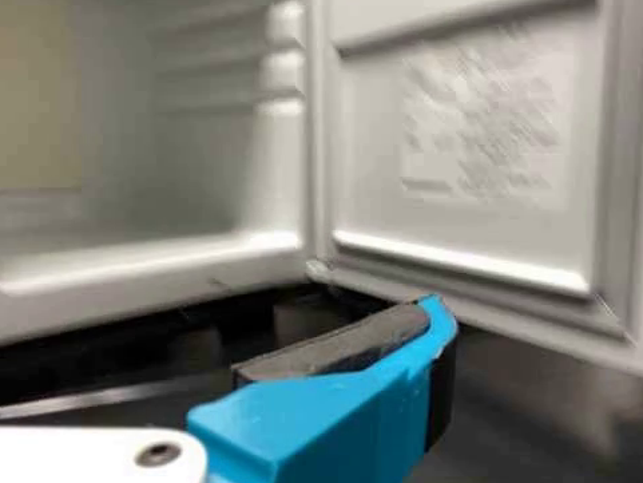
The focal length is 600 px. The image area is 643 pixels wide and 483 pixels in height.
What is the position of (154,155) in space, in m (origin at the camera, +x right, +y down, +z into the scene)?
(-0.217, -0.112, 0.798)

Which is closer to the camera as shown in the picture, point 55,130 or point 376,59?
point 376,59

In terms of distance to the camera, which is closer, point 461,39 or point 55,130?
point 461,39

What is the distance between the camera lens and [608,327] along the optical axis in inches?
14.09

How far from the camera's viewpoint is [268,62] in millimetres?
628

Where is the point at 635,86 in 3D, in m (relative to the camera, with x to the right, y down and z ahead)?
(0.174, -0.086, 0.325)

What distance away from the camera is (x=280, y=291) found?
0.608 m

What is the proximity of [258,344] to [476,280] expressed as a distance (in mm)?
205

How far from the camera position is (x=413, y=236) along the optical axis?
19.98 inches

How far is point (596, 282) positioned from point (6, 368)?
0.392 meters

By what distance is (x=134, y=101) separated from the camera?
2.529ft

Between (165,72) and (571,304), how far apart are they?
0.592m

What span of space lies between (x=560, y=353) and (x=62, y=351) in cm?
38.3

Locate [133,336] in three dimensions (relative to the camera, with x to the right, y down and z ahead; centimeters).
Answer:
(-14.9, 7.5, 48.9)

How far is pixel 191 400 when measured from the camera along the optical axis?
1.398 ft

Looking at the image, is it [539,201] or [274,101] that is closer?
[539,201]

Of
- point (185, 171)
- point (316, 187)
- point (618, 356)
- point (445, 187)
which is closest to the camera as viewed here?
point (618, 356)

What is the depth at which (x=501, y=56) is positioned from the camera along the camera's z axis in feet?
1.337

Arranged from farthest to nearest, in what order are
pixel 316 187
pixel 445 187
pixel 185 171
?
pixel 185 171 > pixel 316 187 > pixel 445 187

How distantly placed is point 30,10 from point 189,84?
18.3 cm

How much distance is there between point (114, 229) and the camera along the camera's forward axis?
774 mm

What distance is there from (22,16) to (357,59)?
0.392 meters

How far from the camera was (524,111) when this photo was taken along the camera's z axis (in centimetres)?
39.6
